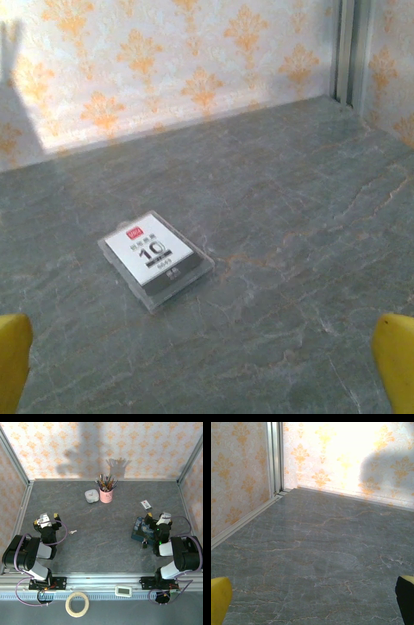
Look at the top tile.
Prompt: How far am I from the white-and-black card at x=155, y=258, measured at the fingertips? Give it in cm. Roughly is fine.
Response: 16

